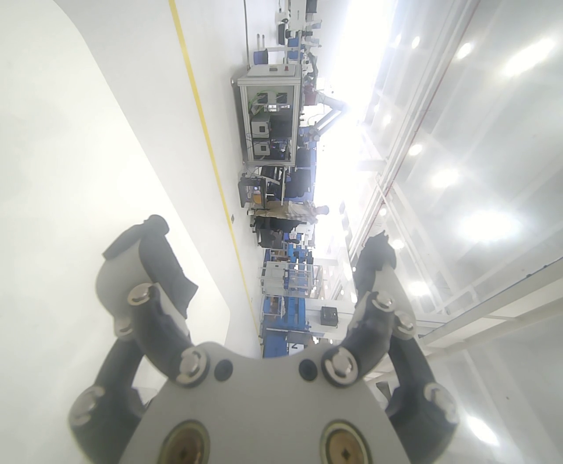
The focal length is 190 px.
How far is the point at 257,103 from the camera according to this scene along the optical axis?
111.98 inches

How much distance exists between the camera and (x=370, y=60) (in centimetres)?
793.6

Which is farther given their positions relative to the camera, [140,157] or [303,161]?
[303,161]

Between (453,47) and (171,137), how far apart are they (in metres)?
9.119

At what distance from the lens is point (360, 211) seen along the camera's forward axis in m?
9.359

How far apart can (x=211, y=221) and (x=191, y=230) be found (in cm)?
45.0

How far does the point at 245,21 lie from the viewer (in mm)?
3056

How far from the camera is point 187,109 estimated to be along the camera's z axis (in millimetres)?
1660

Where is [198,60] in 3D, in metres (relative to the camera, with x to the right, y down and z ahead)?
(-0.657, -1.544, 1.787)

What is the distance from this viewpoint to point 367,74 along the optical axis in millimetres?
8190

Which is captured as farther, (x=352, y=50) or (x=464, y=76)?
(x=352, y=50)

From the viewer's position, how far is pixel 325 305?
24.354ft

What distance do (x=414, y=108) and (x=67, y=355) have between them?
9950 mm

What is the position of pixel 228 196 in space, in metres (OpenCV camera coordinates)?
(-0.608, -0.480, 2.784)

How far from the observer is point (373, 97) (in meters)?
8.601

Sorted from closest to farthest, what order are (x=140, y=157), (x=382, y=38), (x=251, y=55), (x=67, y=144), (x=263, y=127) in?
(x=67, y=144) → (x=140, y=157) → (x=263, y=127) → (x=251, y=55) → (x=382, y=38)

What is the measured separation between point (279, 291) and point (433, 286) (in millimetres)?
5461

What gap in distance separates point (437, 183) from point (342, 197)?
341.0 centimetres

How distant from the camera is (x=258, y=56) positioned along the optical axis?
360.9cm

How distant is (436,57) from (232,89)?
773.9 cm

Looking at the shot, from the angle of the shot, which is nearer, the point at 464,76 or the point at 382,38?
the point at 464,76

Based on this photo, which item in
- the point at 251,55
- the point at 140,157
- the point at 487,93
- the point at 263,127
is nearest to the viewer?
the point at 140,157

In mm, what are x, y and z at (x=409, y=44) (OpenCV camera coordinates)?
(5261, -7075, 7450)
